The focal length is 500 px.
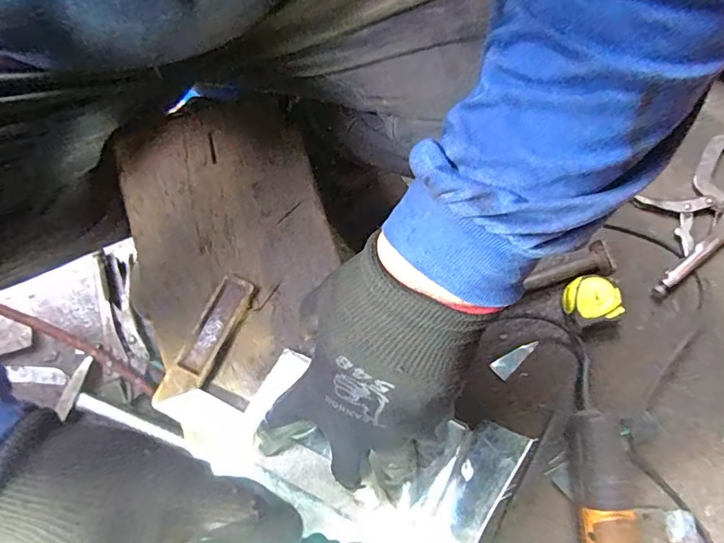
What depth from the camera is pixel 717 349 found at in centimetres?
66.3

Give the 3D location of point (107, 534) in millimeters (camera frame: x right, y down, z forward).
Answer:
(-108, 112, 214)

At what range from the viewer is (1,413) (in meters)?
0.232

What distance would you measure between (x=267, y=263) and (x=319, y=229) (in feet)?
0.165

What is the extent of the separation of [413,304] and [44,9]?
0.263m

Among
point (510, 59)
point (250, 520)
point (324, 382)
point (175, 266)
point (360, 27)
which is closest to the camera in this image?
point (510, 59)

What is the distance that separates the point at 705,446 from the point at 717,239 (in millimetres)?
272

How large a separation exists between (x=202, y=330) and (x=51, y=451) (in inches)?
6.60

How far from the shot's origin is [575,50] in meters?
0.188

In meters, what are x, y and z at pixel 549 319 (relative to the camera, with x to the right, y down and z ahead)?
(0.246, 0.064, 0.661)

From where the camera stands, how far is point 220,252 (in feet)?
1.359

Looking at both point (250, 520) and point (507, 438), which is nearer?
point (250, 520)

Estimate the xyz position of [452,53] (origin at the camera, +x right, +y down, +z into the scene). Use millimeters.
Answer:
(54, -130, 301)

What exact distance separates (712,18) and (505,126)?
77 mm

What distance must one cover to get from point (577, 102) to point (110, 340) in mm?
672

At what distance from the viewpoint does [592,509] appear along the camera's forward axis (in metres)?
0.569

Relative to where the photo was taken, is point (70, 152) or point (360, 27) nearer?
point (360, 27)

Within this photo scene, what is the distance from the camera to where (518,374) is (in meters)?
0.661

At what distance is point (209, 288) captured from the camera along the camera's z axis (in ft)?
1.335

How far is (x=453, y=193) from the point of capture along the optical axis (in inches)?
8.48

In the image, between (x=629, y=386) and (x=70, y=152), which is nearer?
(x=70, y=152)

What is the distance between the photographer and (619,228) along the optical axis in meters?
0.714

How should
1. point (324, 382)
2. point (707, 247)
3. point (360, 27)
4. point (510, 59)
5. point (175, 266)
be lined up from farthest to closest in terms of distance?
point (707, 247)
point (175, 266)
point (360, 27)
point (324, 382)
point (510, 59)
